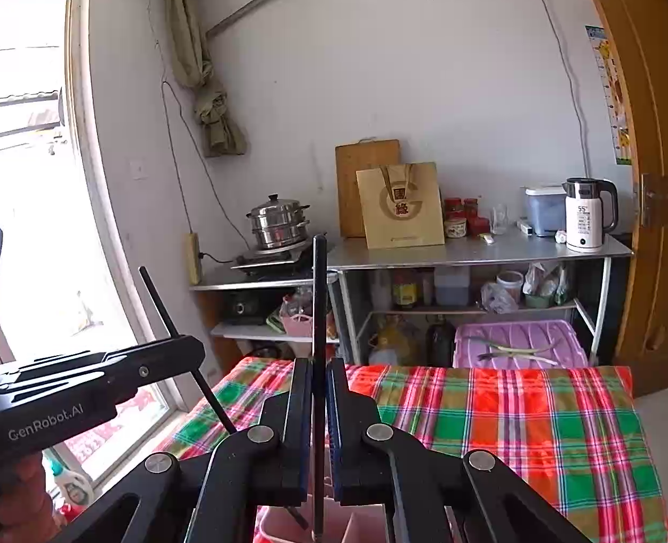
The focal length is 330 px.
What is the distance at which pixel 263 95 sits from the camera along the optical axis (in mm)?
1499

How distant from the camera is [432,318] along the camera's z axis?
1.513 meters

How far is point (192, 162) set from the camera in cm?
143.8

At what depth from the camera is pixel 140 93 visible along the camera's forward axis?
3.669 feet

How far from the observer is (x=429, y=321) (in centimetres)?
153.9

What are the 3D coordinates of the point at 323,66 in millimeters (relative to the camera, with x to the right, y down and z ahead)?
(-35, -992, 1366)

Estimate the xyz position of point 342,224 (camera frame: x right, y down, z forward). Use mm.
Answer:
(41, -222, 1554)

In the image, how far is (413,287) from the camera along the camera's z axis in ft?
4.739

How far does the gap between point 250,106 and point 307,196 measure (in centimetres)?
58.2

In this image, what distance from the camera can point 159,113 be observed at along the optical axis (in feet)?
4.023

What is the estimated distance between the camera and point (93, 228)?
3.521 ft

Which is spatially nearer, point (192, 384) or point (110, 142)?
point (110, 142)

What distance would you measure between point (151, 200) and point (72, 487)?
123.9cm

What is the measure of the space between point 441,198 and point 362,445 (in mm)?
1461

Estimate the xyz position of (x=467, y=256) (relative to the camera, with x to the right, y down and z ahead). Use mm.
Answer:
(461, -55, 1066)

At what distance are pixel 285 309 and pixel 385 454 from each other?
1332mm

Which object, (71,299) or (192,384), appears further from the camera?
(71,299)

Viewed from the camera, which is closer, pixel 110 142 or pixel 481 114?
pixel 110 142

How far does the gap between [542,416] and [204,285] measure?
53.70 inches

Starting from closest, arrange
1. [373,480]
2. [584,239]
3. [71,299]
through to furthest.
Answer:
[373,480]
[584,239]
[71,299]

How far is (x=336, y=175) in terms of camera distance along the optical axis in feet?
5.056

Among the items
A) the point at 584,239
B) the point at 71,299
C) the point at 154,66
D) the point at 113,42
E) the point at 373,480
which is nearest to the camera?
the point at 373,480

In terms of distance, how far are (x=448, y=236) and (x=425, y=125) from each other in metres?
0.509
